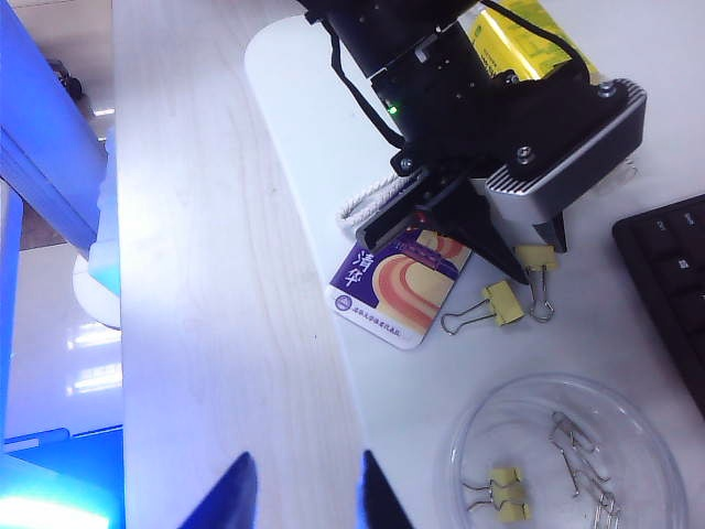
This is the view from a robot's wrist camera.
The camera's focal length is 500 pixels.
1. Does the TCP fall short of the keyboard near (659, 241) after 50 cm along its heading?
nope
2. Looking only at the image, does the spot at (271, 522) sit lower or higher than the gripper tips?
lower
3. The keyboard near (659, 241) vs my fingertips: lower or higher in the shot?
higher
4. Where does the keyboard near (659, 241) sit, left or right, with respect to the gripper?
right
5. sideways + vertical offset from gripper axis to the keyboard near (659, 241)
19.3 cm right, 7.2 cm down
